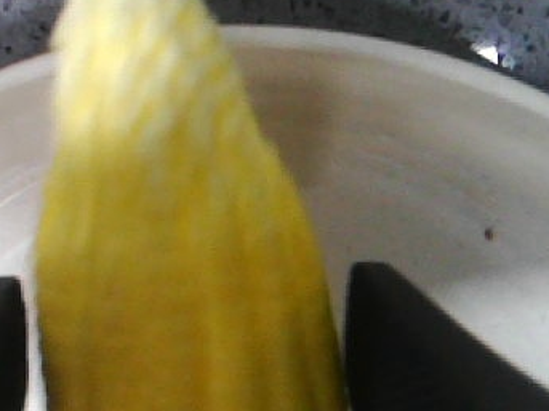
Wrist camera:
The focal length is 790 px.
How far does the arm still need to advance before the fingertips are even with the cream plate at (439, 168), in cm? Tell me briefly.
=> 2 centimetres forward.
what's the side-to-side gap from the fingers to the cream plate at (439, 168)
In cm, please. Answer in a sentence.
=> It's 4 centimetres right.
Depth of the corn at (191, 347) from the viewer, in cm? Tell me briefly.
=> 10 centimetres or so.
